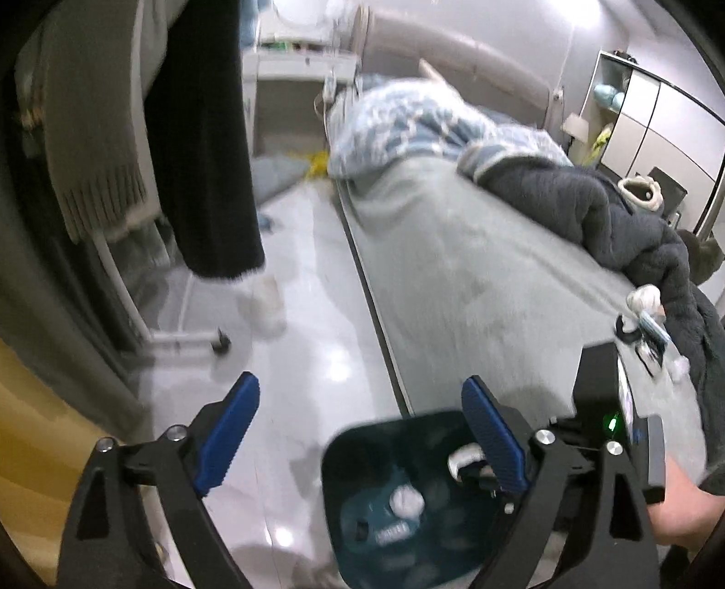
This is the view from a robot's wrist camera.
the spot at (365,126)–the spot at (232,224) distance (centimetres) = 54.3
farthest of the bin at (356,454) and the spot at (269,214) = spot at (269,214)
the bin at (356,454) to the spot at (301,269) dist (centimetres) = 64.3
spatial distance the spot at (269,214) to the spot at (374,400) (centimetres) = 82.4
